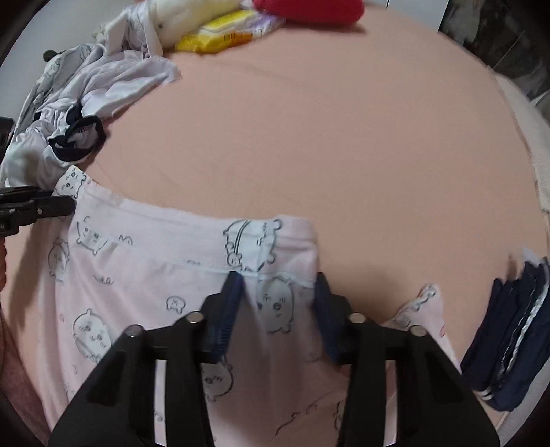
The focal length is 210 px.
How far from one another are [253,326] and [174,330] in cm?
4.0

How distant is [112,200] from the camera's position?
118 mm

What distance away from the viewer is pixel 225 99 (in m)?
0.142

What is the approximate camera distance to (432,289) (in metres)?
0.092

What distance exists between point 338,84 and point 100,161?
0.717 ft

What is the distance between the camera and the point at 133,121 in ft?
0.476

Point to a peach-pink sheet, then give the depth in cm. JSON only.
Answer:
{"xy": [309, 131], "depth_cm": 12.6}

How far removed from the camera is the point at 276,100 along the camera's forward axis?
138 millimetres

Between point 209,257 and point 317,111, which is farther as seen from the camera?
point 317,111

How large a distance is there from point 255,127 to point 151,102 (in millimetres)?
121

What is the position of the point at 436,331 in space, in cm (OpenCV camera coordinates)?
(9.2, 5.8, 8.4)

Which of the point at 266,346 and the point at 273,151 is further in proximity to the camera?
the point at 273,151

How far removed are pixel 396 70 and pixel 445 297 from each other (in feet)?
0.765

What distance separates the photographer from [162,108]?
0.146 m

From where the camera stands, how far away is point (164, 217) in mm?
112

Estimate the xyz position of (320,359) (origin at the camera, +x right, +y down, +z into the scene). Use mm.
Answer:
(21, 61, 84)

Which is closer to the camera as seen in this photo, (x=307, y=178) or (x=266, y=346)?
(x=266, y=346)

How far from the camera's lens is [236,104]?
0.456 ft
